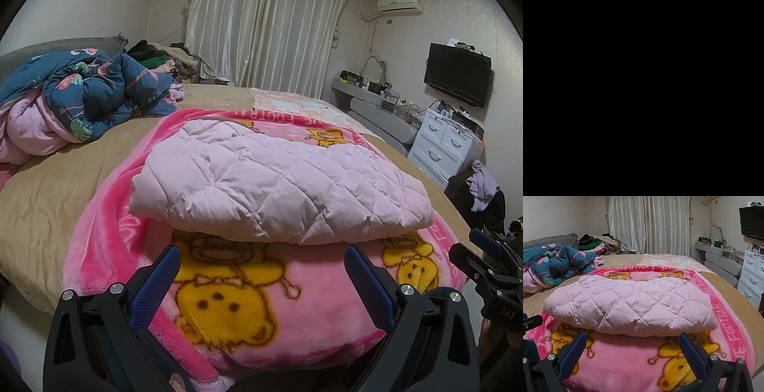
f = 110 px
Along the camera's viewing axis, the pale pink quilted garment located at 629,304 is 30 cm out.
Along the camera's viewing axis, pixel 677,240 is 270 cm out.
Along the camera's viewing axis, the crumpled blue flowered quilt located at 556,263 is 79 cm out.
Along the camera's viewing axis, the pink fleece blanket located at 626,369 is 23 cm out.
